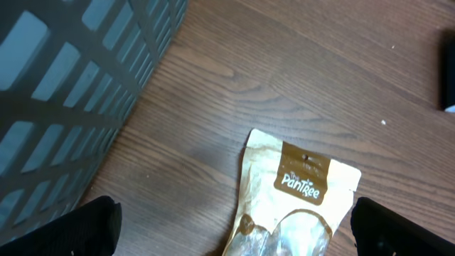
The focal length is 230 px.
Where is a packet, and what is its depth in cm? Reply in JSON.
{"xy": [299, 185], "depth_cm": 27.7}
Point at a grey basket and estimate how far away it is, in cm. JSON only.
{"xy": [84, 46], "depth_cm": 11.3}
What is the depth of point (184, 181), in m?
0.282
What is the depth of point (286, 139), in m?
0.301
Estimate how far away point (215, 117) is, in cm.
29.2
